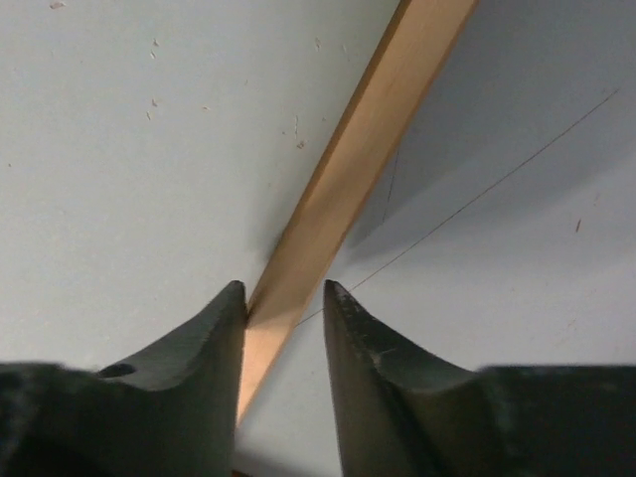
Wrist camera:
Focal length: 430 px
Operator: When you look at this picture and think about how far things are from the camera, which would you say is nearer, the spot at 79,88 or the spot at 530,363?
Robot: The spot at 79,88.
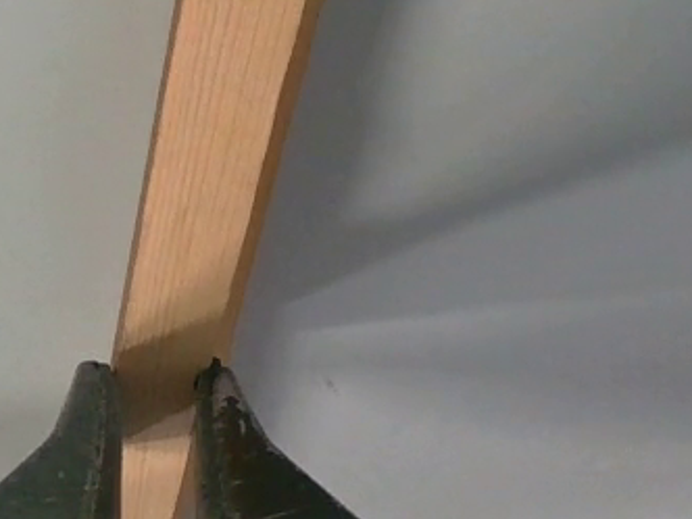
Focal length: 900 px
Operator: When you look at this picture and think about how far things are from the camera, which would you say is nearer, the spot at 663,344 or the spot at 236,511?
Robot: The spot at 236,511.
